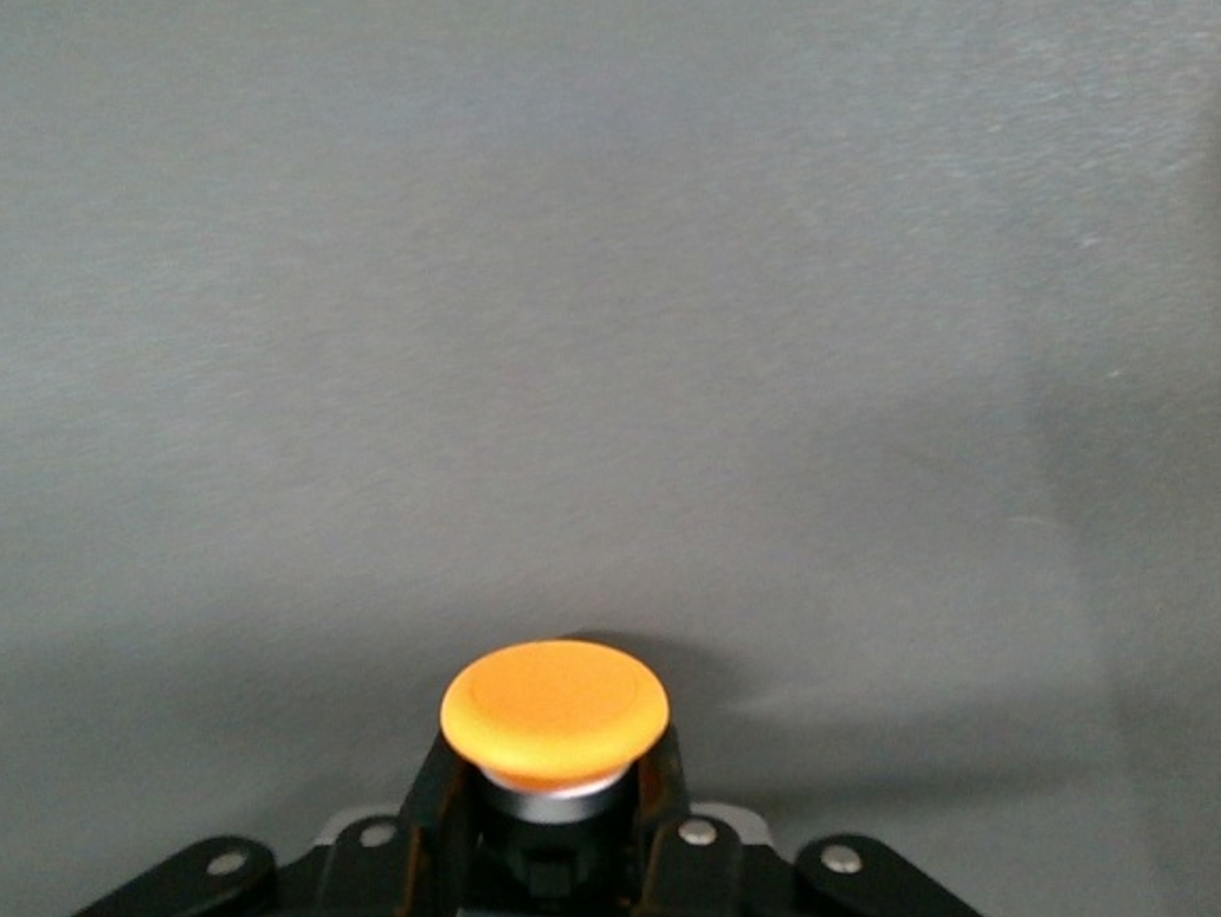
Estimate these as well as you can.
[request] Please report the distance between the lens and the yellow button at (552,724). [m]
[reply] 0.133
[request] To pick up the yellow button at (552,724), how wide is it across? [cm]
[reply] 3.8
